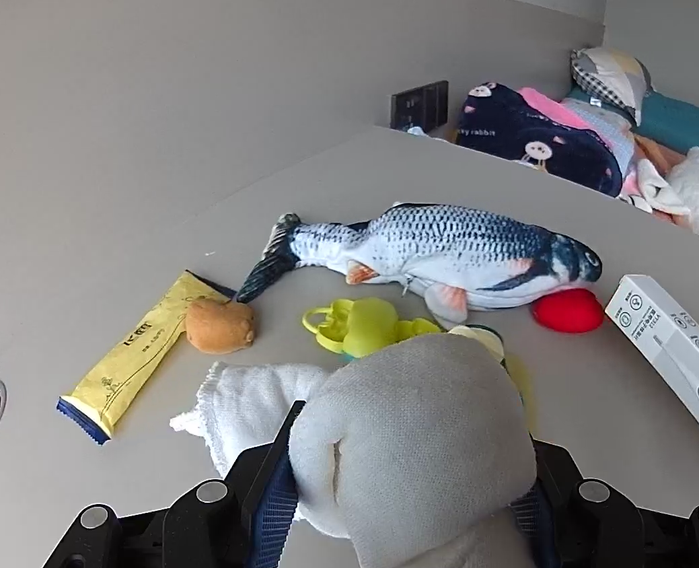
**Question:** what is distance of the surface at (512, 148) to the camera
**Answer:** Approx. 62.0 cm.

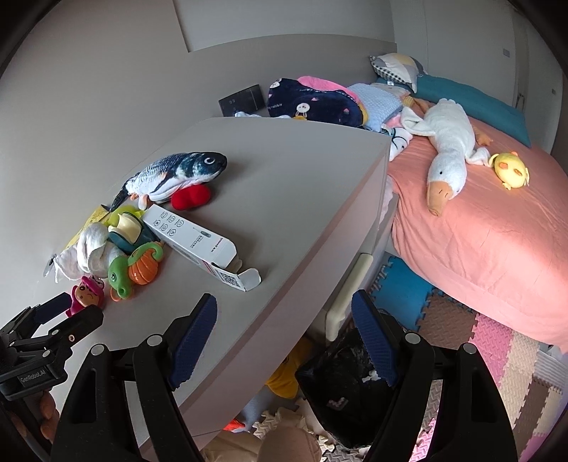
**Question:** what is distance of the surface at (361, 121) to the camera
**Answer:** Approx. 51.2 cm.

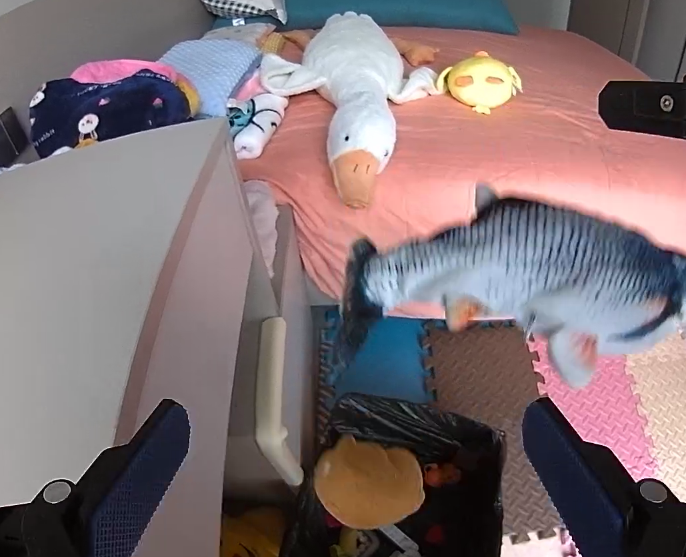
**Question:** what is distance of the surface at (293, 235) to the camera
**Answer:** Approx. 80.2 cm.

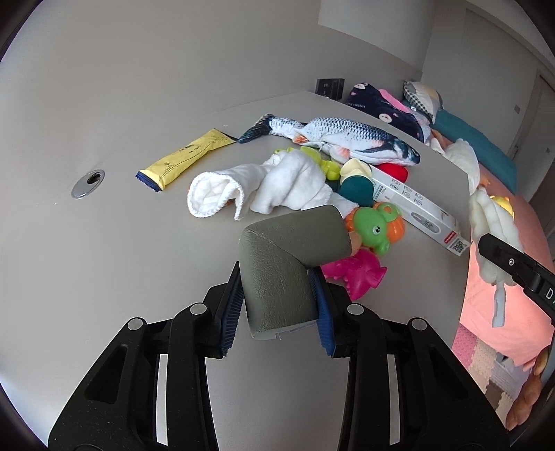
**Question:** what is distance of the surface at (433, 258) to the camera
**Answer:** Approx. 19.1 cm.

